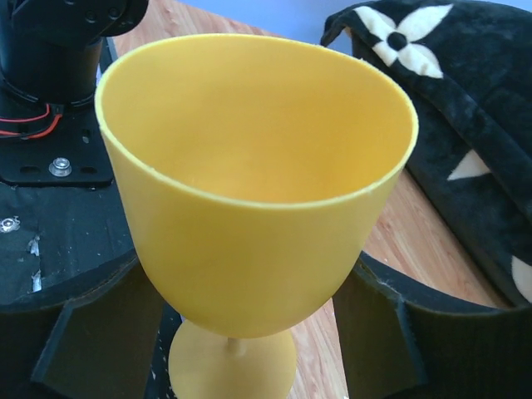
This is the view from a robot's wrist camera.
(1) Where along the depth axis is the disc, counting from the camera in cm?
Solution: 17.8
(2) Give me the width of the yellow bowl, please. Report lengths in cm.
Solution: 7.4
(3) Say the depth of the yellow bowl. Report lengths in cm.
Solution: 13.7
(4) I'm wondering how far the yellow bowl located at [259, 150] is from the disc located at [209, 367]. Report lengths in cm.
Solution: 12.5
